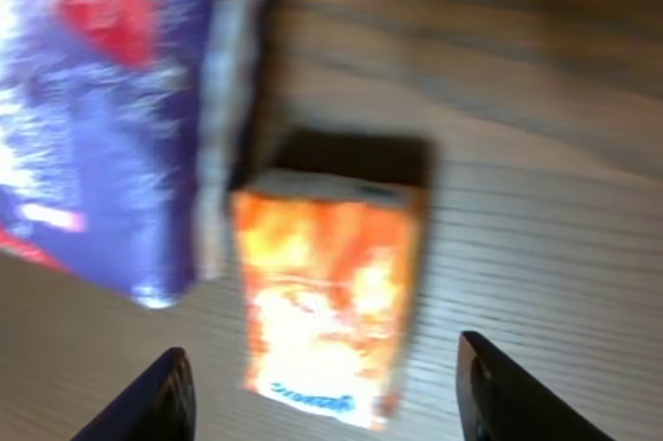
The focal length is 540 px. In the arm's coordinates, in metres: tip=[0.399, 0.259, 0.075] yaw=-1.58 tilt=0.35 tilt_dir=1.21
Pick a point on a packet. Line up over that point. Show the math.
Packet: pixel (23, 43)
Going straight down, the gripper lands at: (374, 264)
Offset right in the image ≈ -0.072 m
Offset up in the image ≈ 0.056 m
Image right, in the arm's axes = (cos(yaw), sin(yaw)) = (cos(-1.58), sin(-1.58)) = (-0.009, -1.000)
Image up, in the arm's axes = (-sin(yaw), cos(yaw)) = (1.000, -0.009)
Move = offset right × image right + offset up × image up = -0.072 × (-0.009, -1.000) + 0.056 × (1.000, -0.009) = (0.057, 0.071) m
Goal = tip + move = (0.399, 0.259) + (0.057, 0.071) = (0.456, 0.330) m
Distance to move = √(0.057² + 0.071²) = 0.091 m
Lined up already (within 0.02 m)? 0.091 ≥ 0.02, so no
